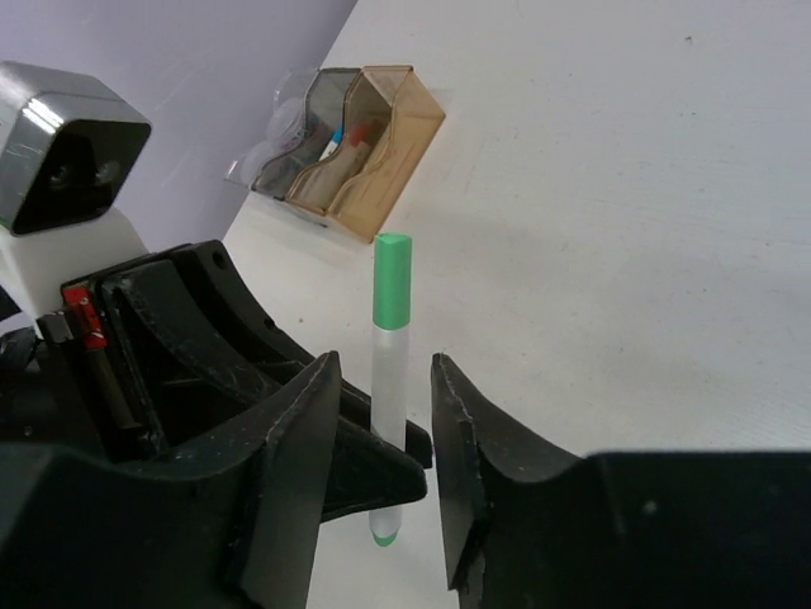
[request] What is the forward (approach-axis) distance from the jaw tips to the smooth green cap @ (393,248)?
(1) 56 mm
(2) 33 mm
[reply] (2) 33 mm
